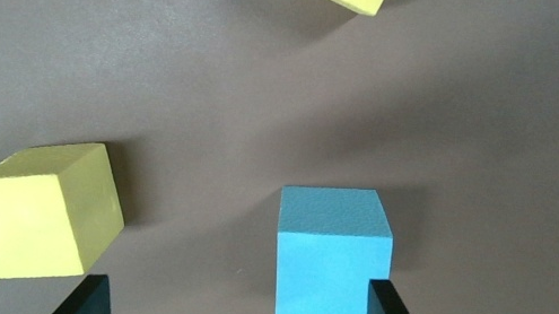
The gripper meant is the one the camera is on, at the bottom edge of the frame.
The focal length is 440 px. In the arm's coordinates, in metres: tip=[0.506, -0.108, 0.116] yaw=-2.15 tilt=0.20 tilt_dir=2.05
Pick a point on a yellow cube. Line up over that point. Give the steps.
Yellow cube: at (43, 211)
Where the gripper would land: (270, 181)
Error right in the picture ≈ -0.120 m
Error up in the picture ≈ 0.001 m
Picture right, in the arm's axes = (cos(yaw), sin(yaw)) = (cos(-2.15), sin(-2.15)) = (-0.547, -0.837)
Picture up, in the arm's axes = (-sin(yaw), cos(yaw)) = (0.837, -0.547)
Move = error right × picture right + error up × picture up = -0.120 × (-0.547, -0.837) + 0.001 × (0.837, -0.547) = (0.066, 0.100) m
Target = tip + move = (0.506, -0.108) + (0.066, 0.100) = (0.572, -0.008) m
Distance to move = √(0.066² + 0.100²) = 0.120 m
Lined up already (within 0.02 m)? 0.120 ≥ 0.02, so no
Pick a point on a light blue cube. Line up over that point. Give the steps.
Light blue cube: at (330, 255)
Where the gripper would land: (270, 181)
Error right in the picture ≈ 0.037 m
Error up in the picture ≈ -0.019 m
Picture right, in the arm's axes = (cos(yaw), sin(yaw)) = (cos(-2.15), sin(-2.15)) = (-0.547, -0.837)
Picture up, in the arm's axes = (-sin(yaw), cos(yaw)) = (0.837, -0.547)
Move = error right × picture right + error up × picture up = 0.037 × (-0.547, -0.837) + (-0.019) × (0.837, -0.547) = (-0.036, -0.021) m
Target = tip + move = (0.506, -0.108) + (-0.036, -0.021) = (0.470, -0.129) m
Distance to move = √((-0.036)² + (-0.021)²) = 0.042 m
Lined up already (within 0.02 m)? 0.042 ≥ 0.02, so no
